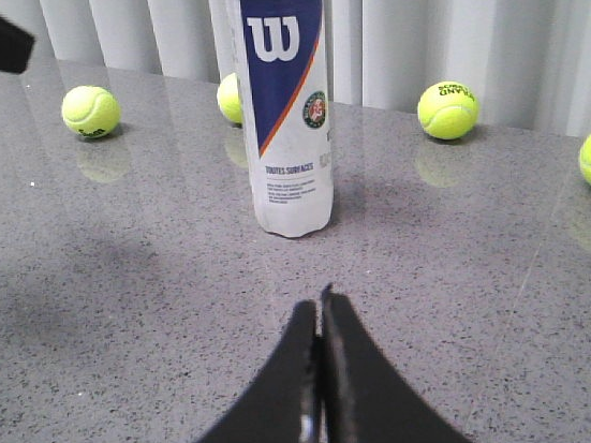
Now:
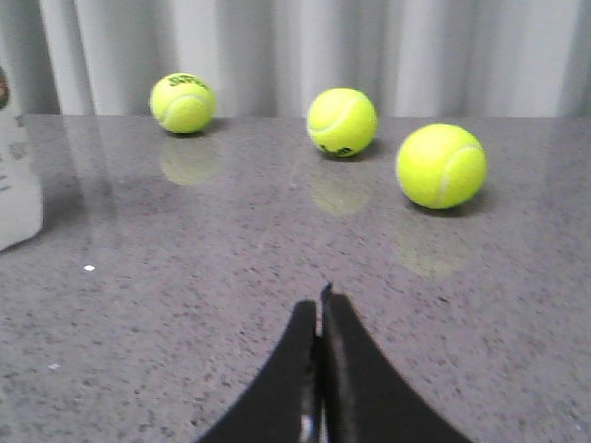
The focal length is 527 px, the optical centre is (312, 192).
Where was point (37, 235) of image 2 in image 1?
[324, 228]
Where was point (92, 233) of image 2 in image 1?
[368, 235]
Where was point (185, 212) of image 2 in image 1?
[447, 231]
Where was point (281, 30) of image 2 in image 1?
[562, 42]
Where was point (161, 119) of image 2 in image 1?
[425, 124]
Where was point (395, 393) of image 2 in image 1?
on the gripper
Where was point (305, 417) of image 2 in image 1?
on the gripper
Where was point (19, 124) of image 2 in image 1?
[329, 139]
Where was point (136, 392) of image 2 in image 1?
hidden
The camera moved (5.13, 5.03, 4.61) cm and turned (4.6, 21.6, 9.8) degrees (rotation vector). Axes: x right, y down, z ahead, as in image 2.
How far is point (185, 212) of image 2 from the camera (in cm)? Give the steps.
Same point in image 1: (447, 231)
Lens distortion: small
Corrected for the turn = (447, 231) rotated by (-4.6, -21.6, -9.8) degrees = (254, 266)
Shift in x = 254 − 185 = 69 px
Pixels from centre = 254 − 312 = -58 px
Depth = (focal length × move right − pixels from centre × move ahead) / shift = (527 × 5.13 − (-58) × 4.61) / 69 = (2703.51 − (-267.38)) / 69 = 2970.89 / 69 = 43.1 cm
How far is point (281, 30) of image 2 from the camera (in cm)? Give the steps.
Same point in image 1: (562, 42)
Lens distortion: small
Corrected for the turn = (562, 42) rotated by (-4.6, -21.6, -9.8) degrees = (323, 78)
Shift in y = 78 − 30 = 48 px
Pixels from centre = 78 − 192 = -114 px
Depth = (focal length × move down − pixels from centre × move ahead) / shift = (527 × 5.03 − (-114) × 4.61) / 48 = (2650.81 − (-525.54)) / 48 = 3176.35 / 48 = 66.2 cm
